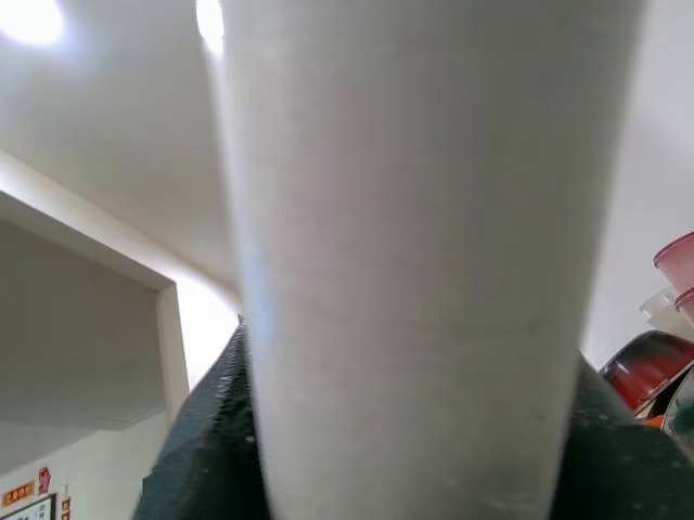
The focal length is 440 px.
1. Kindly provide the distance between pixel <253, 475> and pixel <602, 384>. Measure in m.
0.058 m
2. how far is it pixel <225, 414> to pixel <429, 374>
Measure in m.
0.030 m
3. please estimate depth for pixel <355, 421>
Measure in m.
0.060 m
